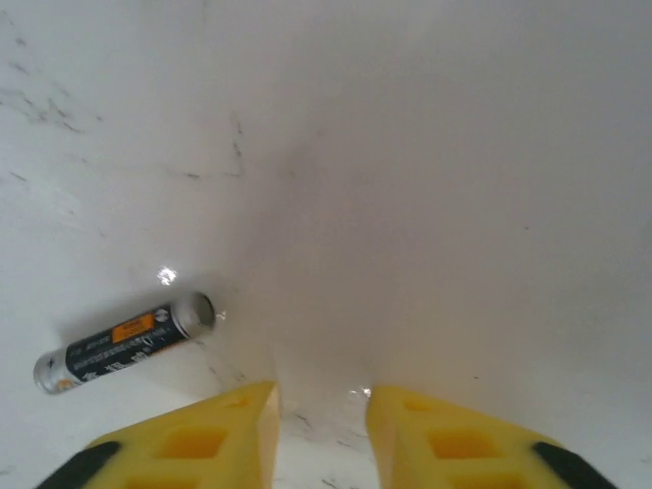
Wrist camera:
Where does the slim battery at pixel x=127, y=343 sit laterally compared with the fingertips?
left 4.3 cm

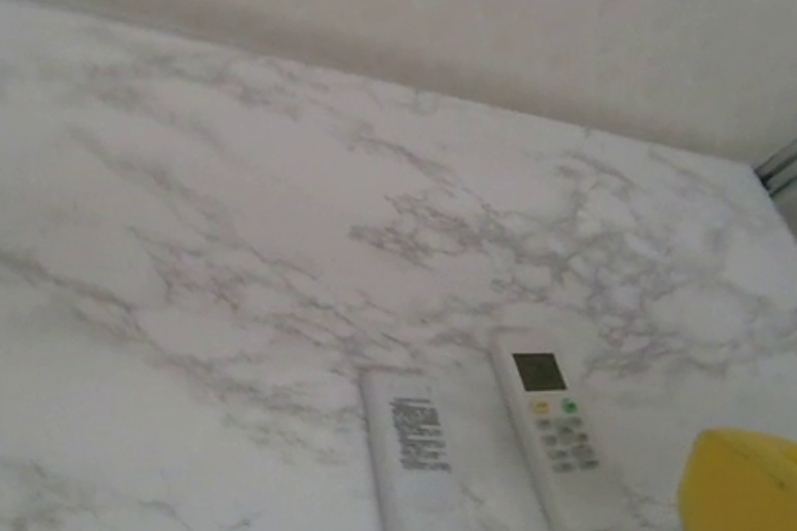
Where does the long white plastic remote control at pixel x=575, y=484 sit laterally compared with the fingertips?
right 15.9 cm

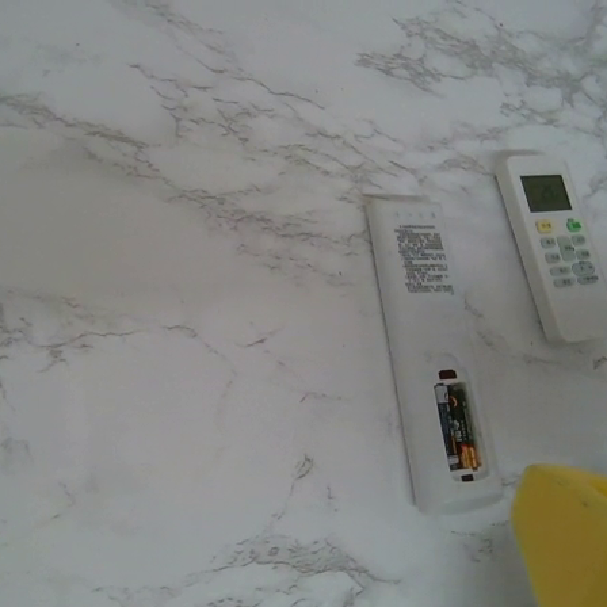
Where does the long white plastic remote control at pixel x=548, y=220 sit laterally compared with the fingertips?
right 19.7 cm

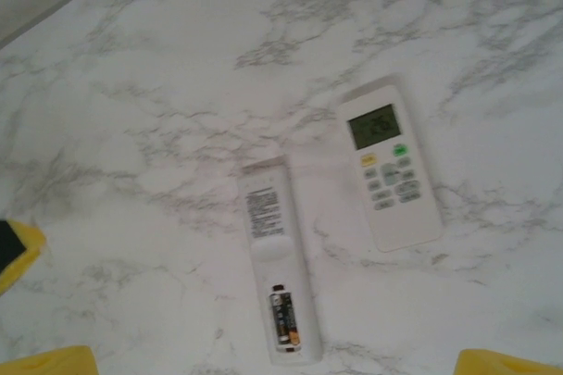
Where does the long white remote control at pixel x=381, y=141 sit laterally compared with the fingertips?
right 8.4 cm

